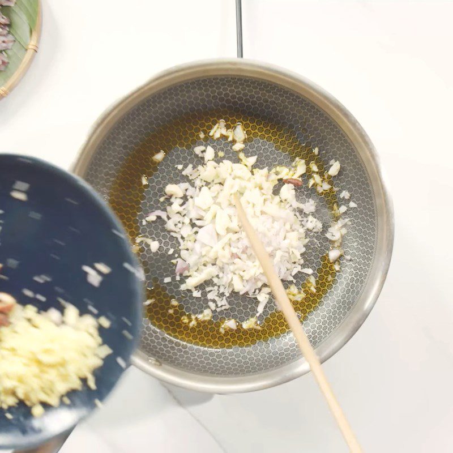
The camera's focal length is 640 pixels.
- the pan rim est. width: 28 centimetres
- the pan rim distance from viewpoint: 56 centimetres
